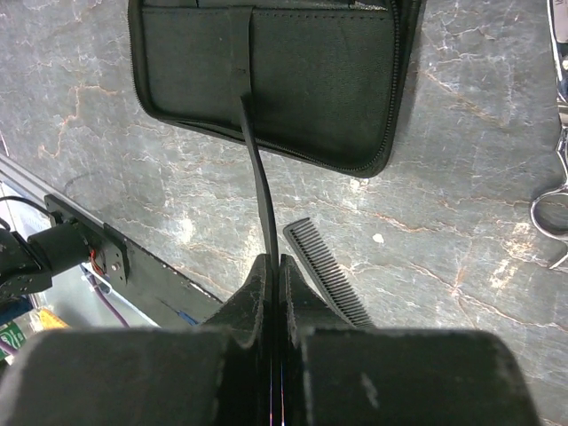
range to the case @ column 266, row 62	220 mm
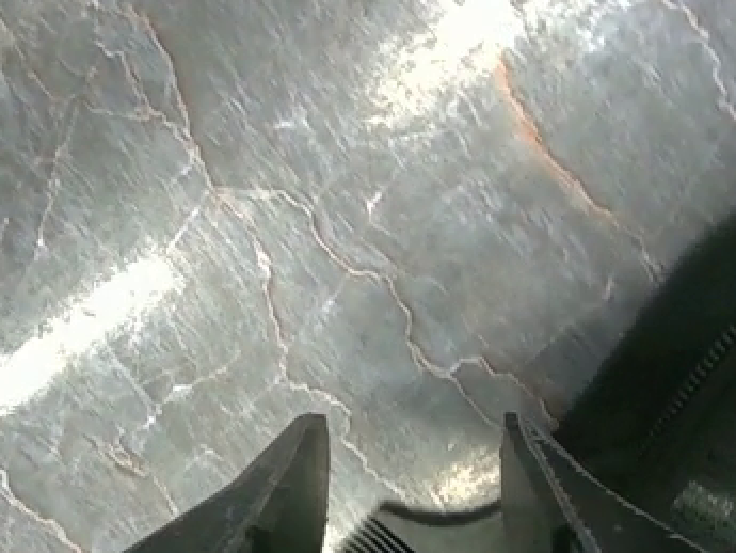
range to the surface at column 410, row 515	163 mm
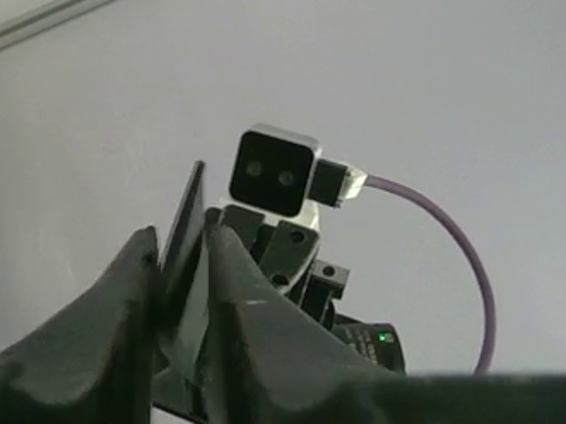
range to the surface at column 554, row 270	884 mm
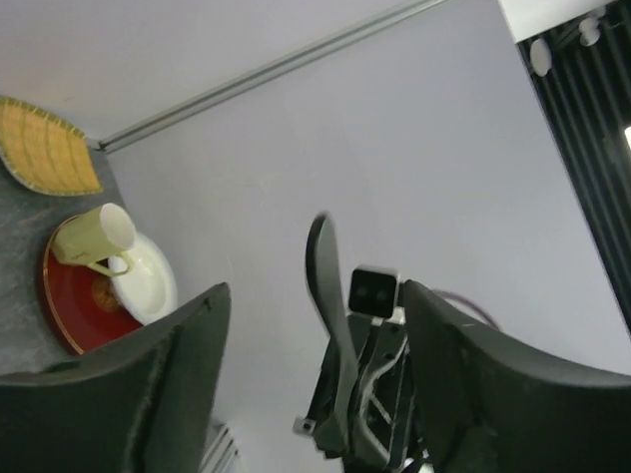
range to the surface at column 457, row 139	838 mm
